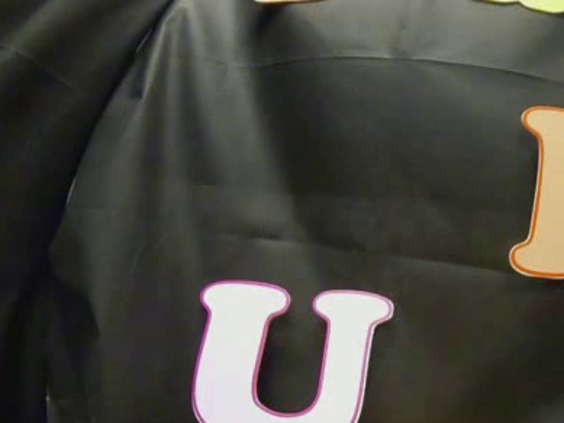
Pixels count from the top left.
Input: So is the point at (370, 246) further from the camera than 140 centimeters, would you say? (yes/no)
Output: no
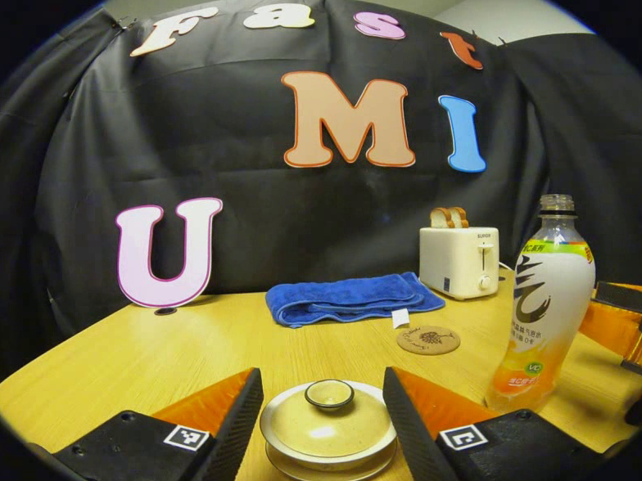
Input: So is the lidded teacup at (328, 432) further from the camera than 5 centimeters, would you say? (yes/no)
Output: yes
